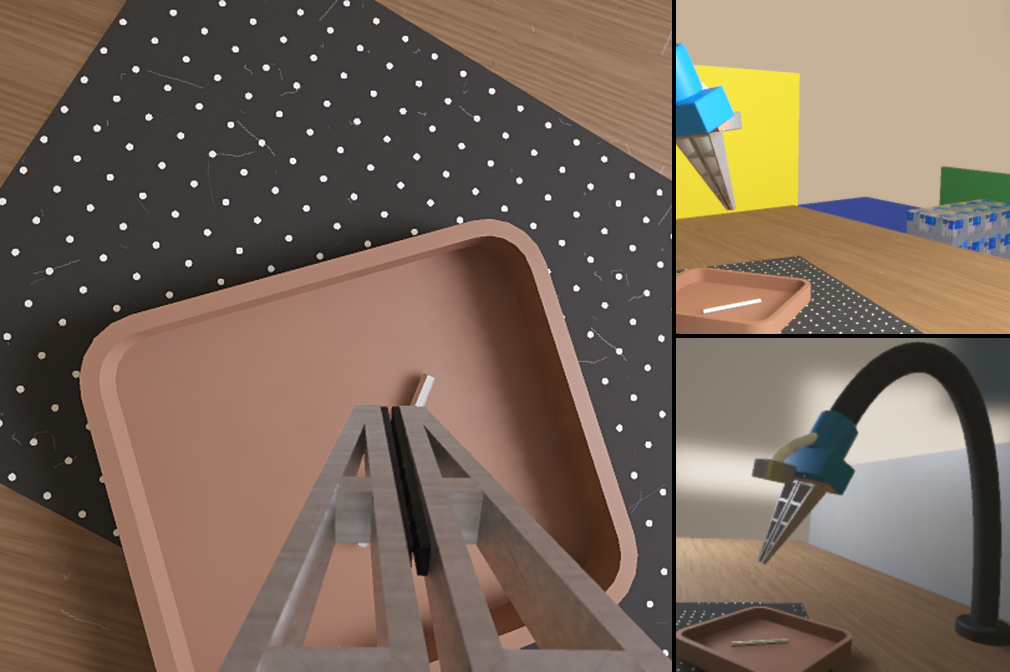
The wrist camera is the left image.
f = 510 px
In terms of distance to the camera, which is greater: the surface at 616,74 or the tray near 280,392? surface at 616,74
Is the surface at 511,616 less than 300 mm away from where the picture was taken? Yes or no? Yes.
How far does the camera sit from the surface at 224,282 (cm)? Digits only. 21.4
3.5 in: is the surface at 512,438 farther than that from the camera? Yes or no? Yes.
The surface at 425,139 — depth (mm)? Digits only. 229
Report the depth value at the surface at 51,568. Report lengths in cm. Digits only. 19.8
